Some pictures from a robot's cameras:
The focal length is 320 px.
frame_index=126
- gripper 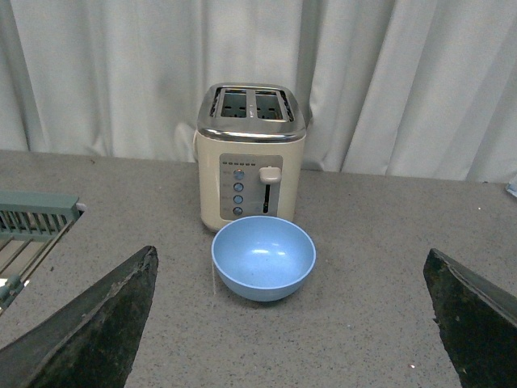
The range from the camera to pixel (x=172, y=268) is forty-six centimetres.
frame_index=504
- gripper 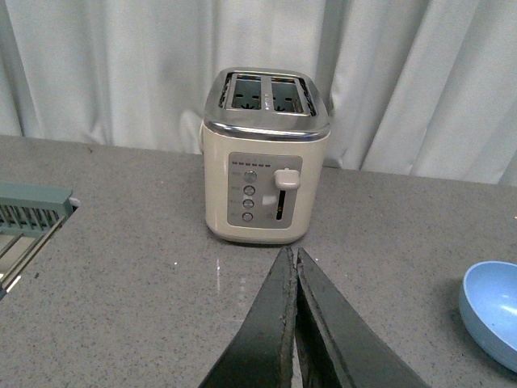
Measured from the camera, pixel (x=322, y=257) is forty-six centimetres away.
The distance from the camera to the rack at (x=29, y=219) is fifty-four centimetres.
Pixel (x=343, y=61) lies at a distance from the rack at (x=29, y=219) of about fifty-nine centimetres.
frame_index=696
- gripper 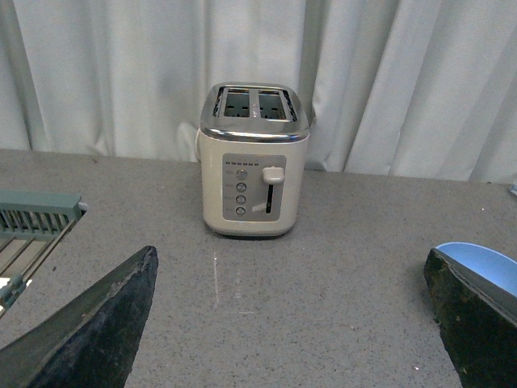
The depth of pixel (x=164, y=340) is thirty-six centimetres.
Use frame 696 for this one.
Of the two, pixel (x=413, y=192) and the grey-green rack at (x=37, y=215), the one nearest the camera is the grey-green rack at (x=37, y=215).
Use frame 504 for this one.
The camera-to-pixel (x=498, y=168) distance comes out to sixty-four centimetres.
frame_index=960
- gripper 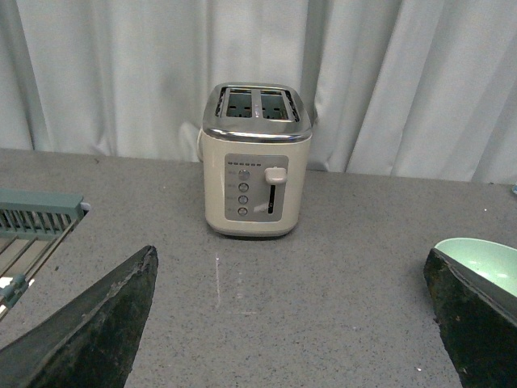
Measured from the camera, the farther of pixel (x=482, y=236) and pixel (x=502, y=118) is pixel (x=502, y=118).
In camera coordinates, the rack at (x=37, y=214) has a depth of fifty-nine centimetres.
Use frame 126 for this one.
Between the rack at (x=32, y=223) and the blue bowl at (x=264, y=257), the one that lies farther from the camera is the rack.
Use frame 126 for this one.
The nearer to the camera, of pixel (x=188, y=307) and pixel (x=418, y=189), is pixel (x=188, y=307).
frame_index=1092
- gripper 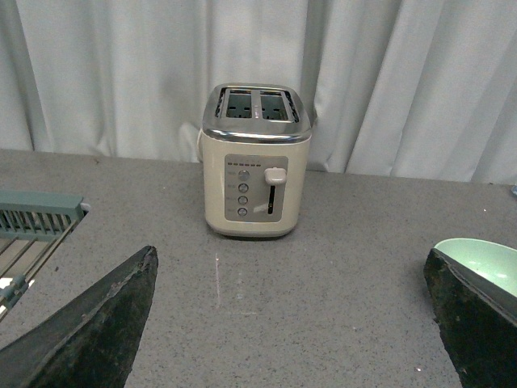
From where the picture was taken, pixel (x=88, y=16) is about fifty-nine centimetres away.
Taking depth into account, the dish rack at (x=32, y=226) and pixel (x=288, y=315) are fifty-one centimetres apart.
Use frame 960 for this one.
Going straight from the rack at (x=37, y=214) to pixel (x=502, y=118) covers ninety-three centimetres.
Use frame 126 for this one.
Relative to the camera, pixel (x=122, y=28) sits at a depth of fifty-nine centimetres.
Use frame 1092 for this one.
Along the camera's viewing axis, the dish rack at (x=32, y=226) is sixty centimetres out.
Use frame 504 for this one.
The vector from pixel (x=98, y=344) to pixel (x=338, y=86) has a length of fifty-one centimetres.
